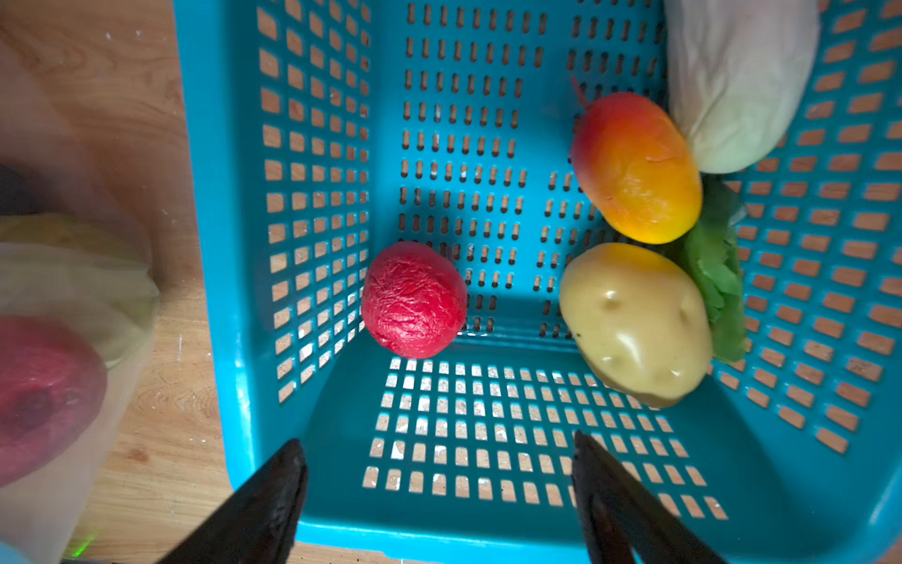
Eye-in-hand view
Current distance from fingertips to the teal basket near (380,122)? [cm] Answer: 16.5cm.
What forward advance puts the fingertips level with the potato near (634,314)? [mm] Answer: 71mm.
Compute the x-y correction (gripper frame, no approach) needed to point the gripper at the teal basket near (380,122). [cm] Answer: 3.2cm to the left and 7.8cm up.
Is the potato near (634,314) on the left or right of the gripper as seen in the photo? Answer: Right.
